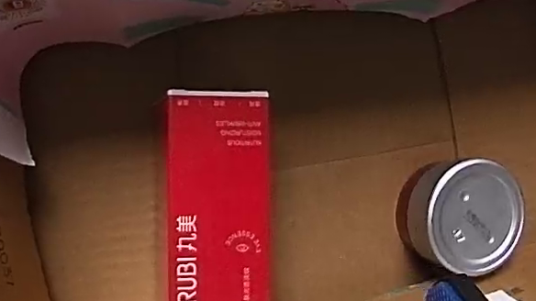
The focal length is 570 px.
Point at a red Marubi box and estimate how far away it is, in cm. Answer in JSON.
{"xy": [216, 131], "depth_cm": 22.1}
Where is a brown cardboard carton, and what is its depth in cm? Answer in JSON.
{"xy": [48, 251], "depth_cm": 24.8}
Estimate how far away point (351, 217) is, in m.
0.261
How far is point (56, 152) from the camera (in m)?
0.252
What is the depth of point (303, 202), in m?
0.260
